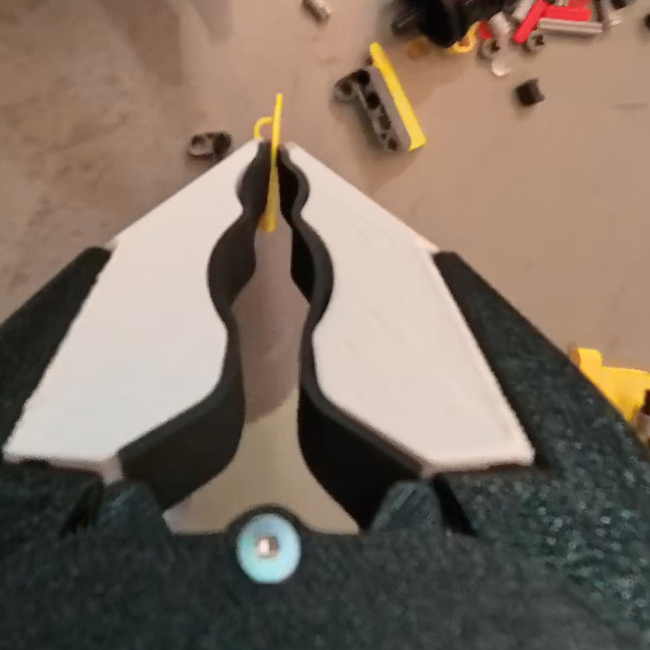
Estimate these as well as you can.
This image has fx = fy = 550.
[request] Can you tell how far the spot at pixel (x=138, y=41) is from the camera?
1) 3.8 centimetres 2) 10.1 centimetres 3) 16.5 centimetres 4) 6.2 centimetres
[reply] 3) 16.5 centimetres
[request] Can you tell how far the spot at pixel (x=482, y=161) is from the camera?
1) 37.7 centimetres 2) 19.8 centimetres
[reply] 2) 19.8 centimetres
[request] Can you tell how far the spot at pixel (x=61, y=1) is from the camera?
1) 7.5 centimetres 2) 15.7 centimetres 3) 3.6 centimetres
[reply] 2) 15.7 centimetres
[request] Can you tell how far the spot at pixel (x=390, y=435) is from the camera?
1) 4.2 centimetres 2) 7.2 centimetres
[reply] 2) 7.2 centimetres
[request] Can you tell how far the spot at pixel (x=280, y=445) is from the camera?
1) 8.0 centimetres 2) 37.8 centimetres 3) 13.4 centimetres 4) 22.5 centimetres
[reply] 4) 22.5 centimetres
